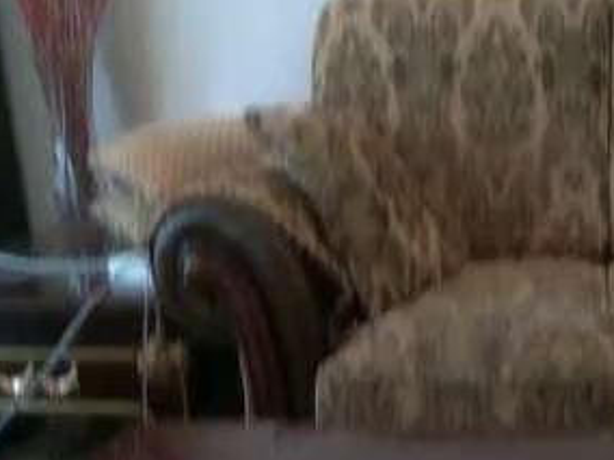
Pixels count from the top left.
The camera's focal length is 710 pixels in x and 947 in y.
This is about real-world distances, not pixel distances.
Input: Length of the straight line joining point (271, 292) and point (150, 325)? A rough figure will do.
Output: Roughly 0.3 meters in a straight line.
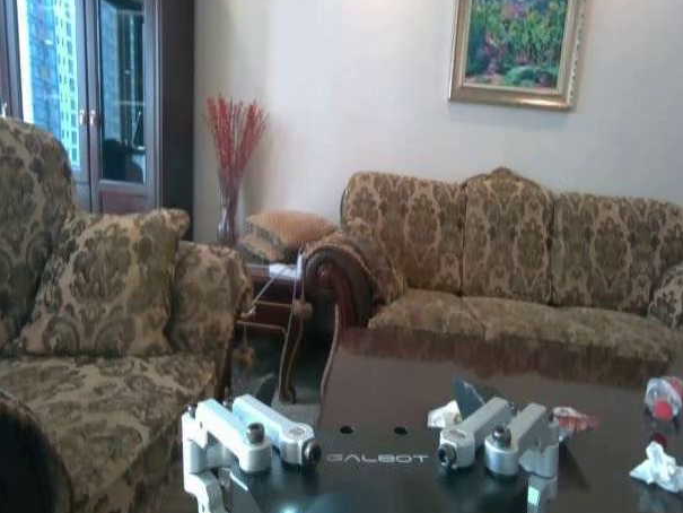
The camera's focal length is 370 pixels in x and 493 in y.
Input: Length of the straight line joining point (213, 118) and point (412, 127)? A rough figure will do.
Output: Roughly 1.3 meters in a straight line.
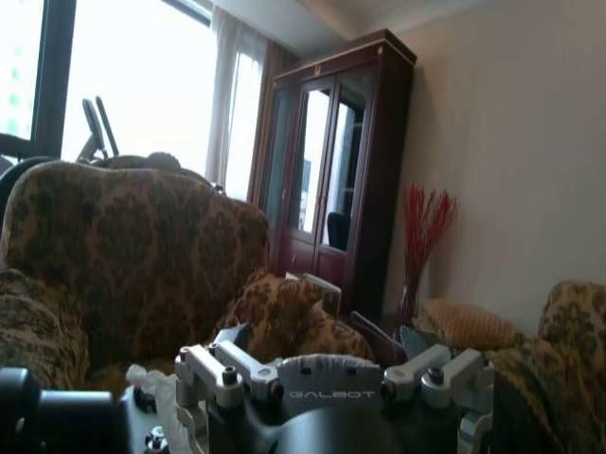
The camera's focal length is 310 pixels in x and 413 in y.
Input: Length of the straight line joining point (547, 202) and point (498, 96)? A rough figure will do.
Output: Roughly 0.6 meters in a straight line.
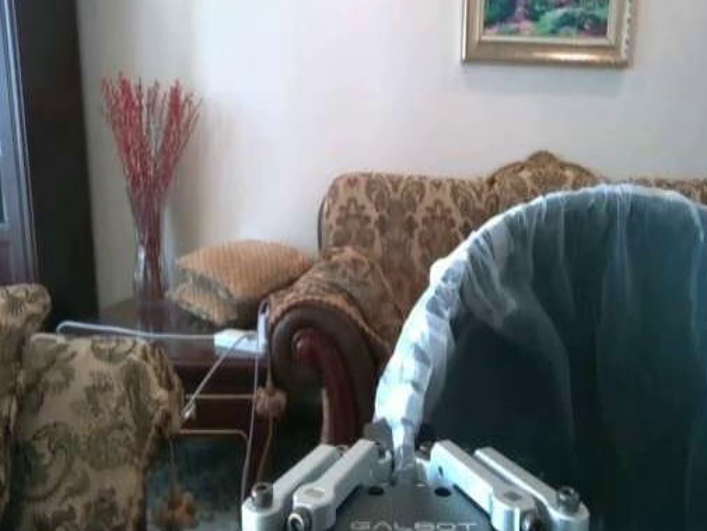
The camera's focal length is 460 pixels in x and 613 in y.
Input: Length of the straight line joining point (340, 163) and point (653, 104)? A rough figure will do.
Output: Roughly 1.6 meters in a straight line.
